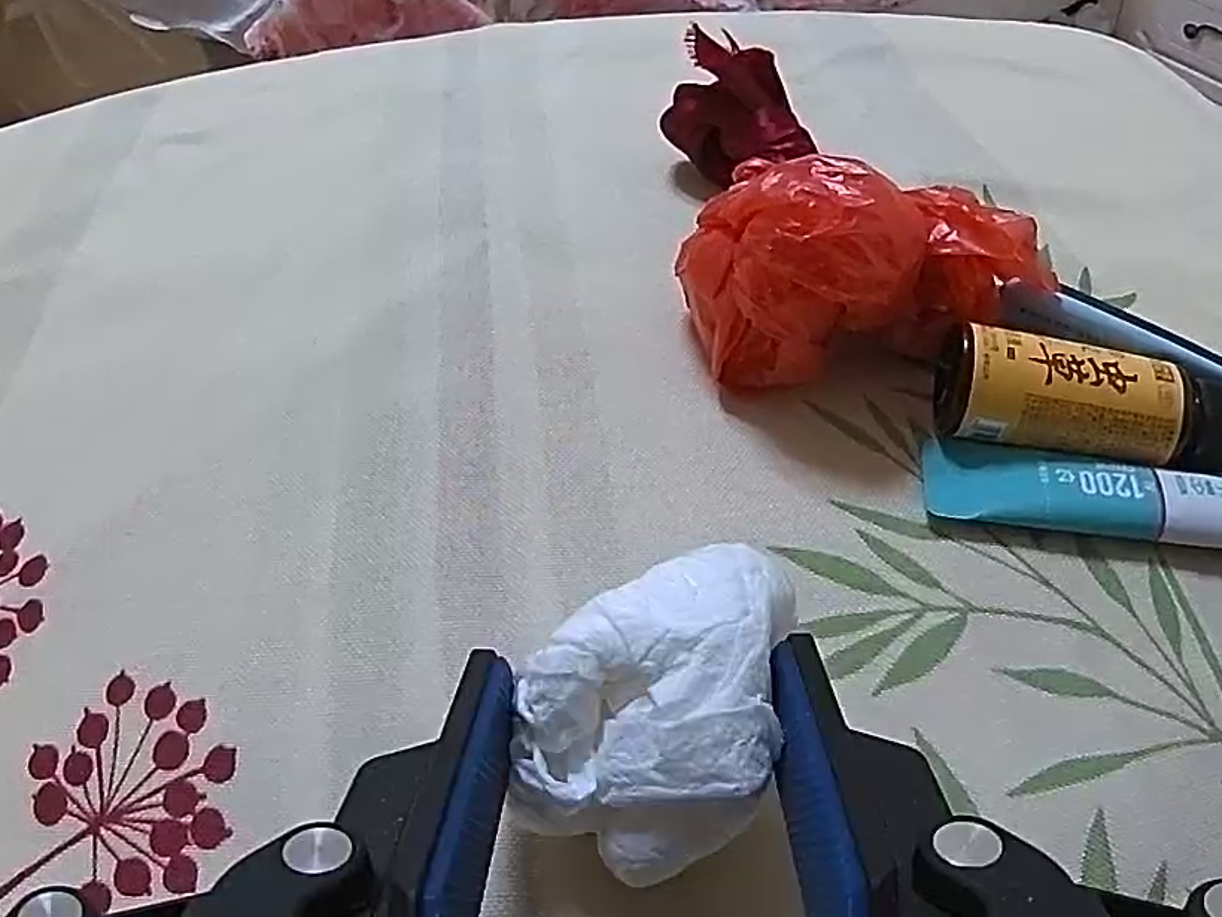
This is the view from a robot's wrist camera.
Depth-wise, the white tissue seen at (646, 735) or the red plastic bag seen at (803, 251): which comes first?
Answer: the white tissue
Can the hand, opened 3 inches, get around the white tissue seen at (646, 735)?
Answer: yes
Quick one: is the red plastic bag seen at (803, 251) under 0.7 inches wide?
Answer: no
